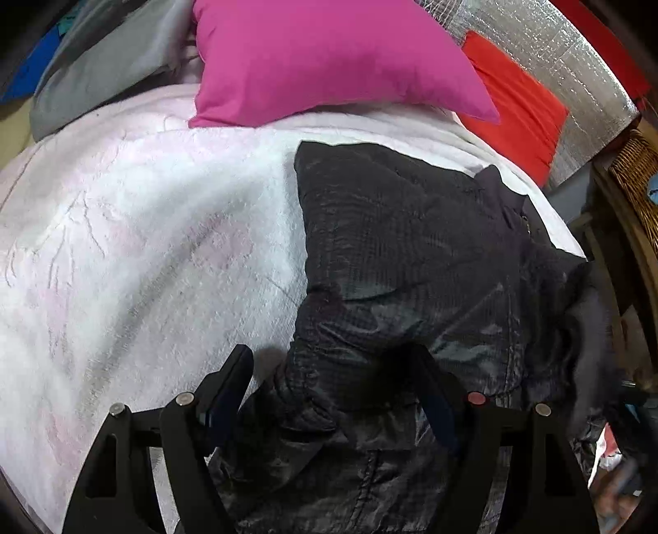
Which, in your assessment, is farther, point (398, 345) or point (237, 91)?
point (237, 91)

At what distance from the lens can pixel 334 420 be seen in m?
0.099

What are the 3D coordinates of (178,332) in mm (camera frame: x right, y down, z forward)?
(-79, 27, 115)

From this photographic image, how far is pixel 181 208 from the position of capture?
0.143 meters

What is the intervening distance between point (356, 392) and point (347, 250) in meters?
0.067

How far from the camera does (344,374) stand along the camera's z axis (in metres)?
0.103

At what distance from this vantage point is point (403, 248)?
0.132m

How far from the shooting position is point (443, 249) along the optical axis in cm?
14.3

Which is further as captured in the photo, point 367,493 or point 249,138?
point 249,138

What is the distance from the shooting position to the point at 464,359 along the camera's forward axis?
12.1 centimetres

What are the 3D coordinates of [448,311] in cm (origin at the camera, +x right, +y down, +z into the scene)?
(6.3, 1.6, 12.2)

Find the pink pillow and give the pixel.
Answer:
(329, 61)

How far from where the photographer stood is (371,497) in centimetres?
9.5

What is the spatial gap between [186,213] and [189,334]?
0.262ft

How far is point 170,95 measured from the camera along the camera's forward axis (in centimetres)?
19.8

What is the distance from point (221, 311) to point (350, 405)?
0.269 ft

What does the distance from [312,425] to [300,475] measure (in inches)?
1.05

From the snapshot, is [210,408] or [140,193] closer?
[210,408]
